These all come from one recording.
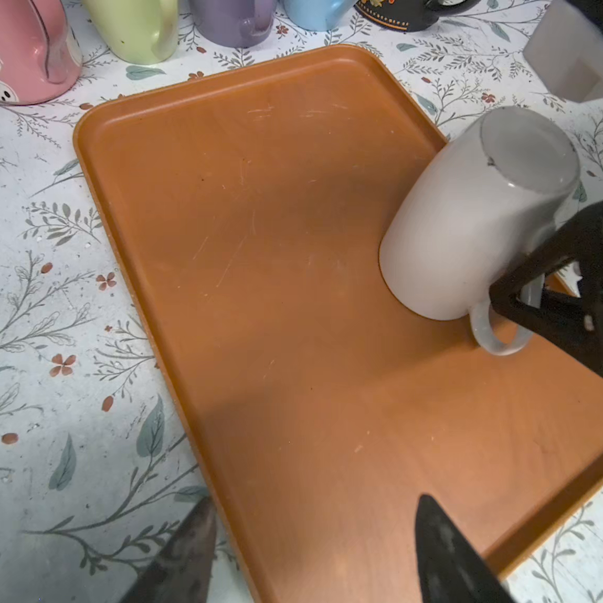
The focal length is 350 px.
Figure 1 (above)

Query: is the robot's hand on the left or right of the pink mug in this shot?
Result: right
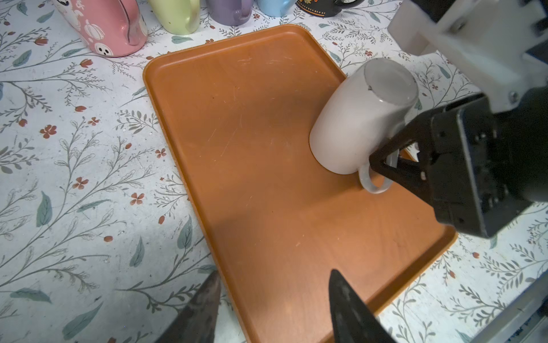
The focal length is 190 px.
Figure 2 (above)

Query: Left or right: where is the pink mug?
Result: left
